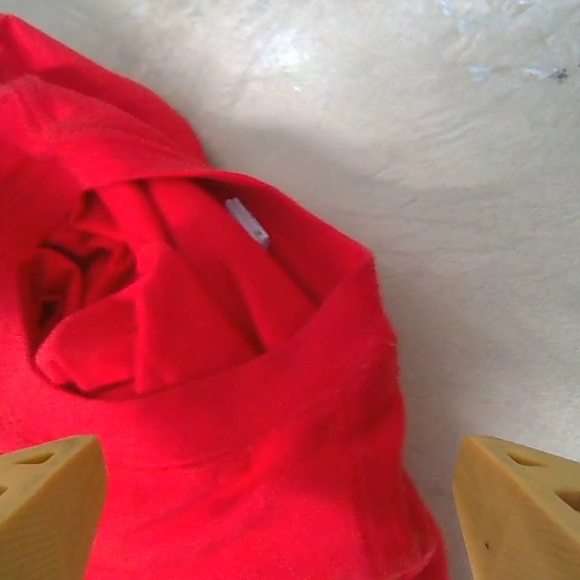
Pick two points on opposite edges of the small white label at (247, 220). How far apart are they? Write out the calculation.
True size ≈ 2.3 cm
Endpoints: (228, 199), (269, 244)
Apparent size = √((269 − 228)² + (244 − 199)²) = 61 px
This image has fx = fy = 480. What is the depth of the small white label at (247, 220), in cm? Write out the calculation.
Distance from the camera = focal length × true size ÷ apparent size = 480 × 2.3 ÷ 61 = 18.1 cm
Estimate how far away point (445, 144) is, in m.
0.160
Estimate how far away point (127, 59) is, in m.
0.271
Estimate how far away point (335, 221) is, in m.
0.184
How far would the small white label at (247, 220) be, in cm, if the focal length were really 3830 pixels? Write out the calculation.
Distance from the camera = focal length × true size ÷ apparent size = 3830 × 2.3 ÷ 61 = 144.4 cm
